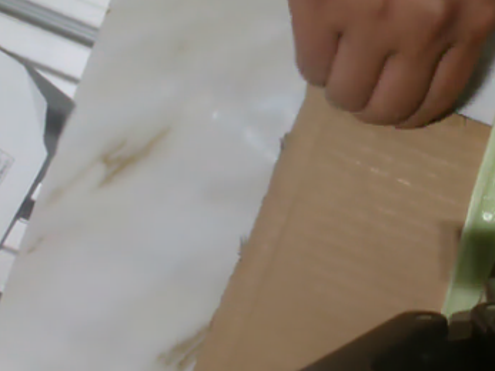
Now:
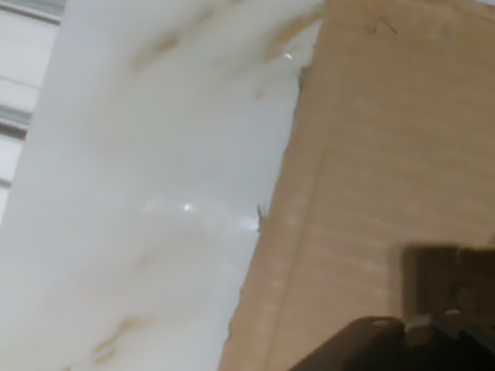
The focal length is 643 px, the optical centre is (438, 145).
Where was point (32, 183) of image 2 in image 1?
out of view
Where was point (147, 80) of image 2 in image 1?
out of view
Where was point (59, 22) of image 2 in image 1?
out of view
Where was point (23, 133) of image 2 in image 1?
out of view
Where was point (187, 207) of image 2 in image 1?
out of view
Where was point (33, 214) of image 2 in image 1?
out of view
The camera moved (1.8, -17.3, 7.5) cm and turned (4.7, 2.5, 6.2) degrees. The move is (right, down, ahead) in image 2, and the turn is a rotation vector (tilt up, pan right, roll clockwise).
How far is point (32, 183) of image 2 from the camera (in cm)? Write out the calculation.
Match in image 1: out of view, so can't triangulate
Depth ≈ 23.9 cm
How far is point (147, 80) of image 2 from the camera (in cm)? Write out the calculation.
Match in image 1: out of view, so can't triangulate
Depth ≈ 24.1 cm
